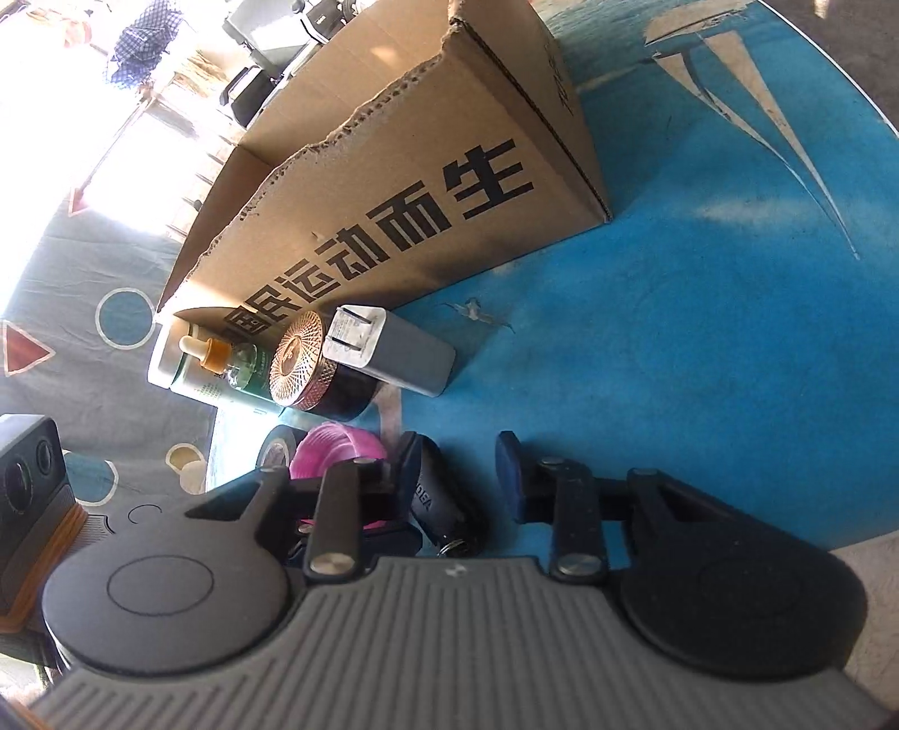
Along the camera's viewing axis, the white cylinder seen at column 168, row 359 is 24cm out.
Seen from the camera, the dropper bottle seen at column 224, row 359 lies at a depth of 25cm.
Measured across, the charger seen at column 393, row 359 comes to 3cm.
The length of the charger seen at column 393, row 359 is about 7cm.
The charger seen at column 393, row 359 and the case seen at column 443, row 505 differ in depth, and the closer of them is the case.
